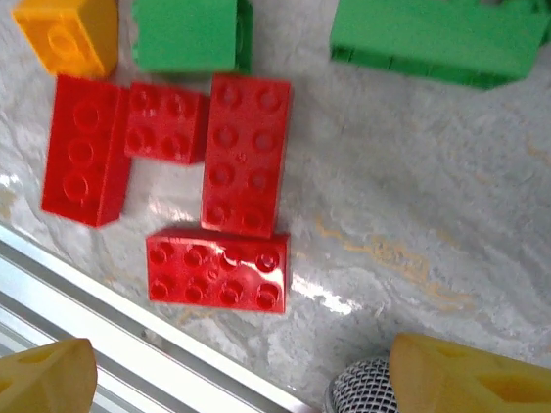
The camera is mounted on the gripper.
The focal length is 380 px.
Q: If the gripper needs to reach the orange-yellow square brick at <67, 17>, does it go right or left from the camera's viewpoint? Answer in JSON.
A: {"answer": "left"}
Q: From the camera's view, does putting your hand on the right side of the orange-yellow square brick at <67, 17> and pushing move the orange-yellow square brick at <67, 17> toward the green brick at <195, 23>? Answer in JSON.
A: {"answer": "no"}
